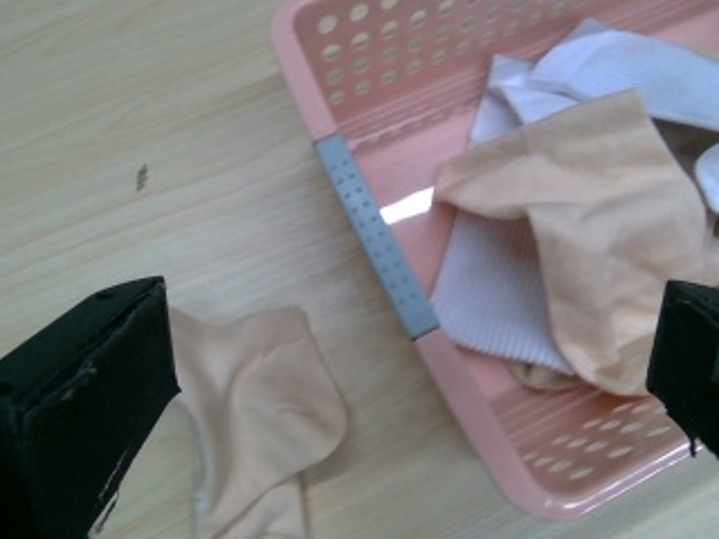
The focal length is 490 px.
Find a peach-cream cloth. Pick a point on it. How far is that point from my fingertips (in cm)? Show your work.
Where the fingertips would meet: at (407, 302), depth: about 11.4 cm
Peach-cream cloth: at (261, 400), depth: about 22.7 cm
Forward = object depth - fingertip depth = 22.7 - 11.4 = 11.3 cm
Right of the fingertips: about -5.8 cm
Down from the fingertips: about 5.3 cm
Total distance = sqrt(forward^2 + right^2 + down^2) = sqrt(11.3^2 + (-5.8)^2 + 5.3^2) = 13.8 cm
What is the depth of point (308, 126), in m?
0.18
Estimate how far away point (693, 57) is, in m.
0.25
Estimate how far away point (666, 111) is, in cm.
22.3
